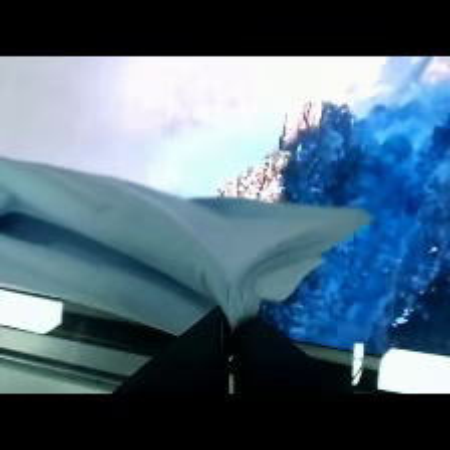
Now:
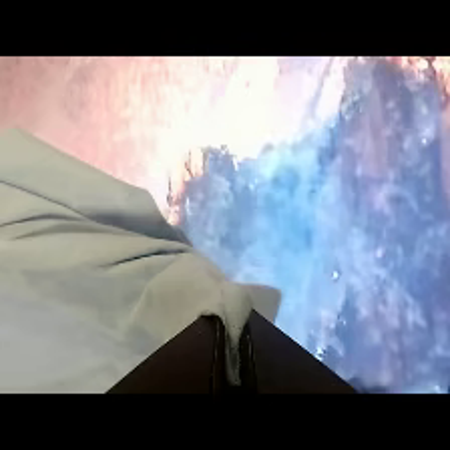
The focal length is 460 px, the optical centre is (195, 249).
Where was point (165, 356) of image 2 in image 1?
on the gripper
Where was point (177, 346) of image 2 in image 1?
on the gripper
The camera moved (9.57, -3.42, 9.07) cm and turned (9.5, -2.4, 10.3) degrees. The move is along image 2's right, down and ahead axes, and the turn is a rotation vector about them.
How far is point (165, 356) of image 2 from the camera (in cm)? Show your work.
Same point in image 1: it moves with the camera, so can't triangulate
Estimated depth ≈ 11.9 cm
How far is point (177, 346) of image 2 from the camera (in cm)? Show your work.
Same point in image 1: it moves with the camera, so can't triangulate
Estimated depth ≈ 12.6 cm
